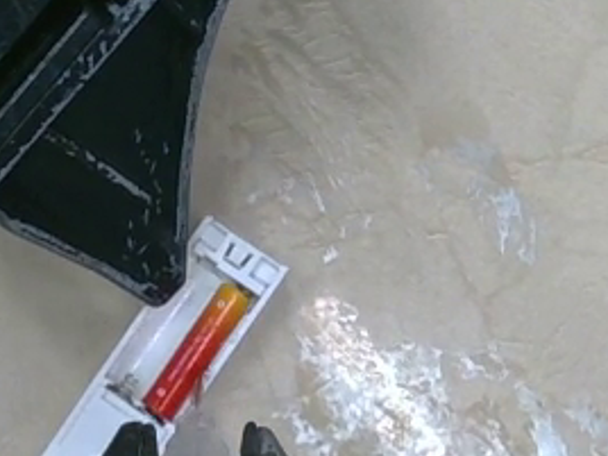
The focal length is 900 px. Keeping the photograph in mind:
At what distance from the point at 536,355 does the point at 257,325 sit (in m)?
0.088

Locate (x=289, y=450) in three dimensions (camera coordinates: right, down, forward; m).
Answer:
(-0.005, 0.069, 0.274)

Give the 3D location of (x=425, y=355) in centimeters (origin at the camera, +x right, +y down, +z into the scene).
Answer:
(3.7, 4.0, 28.2)

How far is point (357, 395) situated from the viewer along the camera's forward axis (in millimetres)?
278

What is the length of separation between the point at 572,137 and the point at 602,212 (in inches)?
1.00

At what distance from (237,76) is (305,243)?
58 millimetres

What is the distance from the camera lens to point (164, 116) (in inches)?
8.54

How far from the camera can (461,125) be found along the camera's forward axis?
0.966 feet

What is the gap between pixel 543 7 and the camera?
11.91 inches

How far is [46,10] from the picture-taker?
188mm

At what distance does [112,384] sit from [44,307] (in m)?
0.039

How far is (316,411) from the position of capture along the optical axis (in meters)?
0.276

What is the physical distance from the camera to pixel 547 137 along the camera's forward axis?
0.296m

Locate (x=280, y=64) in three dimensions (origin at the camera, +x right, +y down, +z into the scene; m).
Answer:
(-0.008, -0.051, 0.293)

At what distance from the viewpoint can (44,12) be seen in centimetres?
18.8

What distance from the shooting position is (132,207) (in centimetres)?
22.7

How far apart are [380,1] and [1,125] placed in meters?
0.153

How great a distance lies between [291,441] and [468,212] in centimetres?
9.1
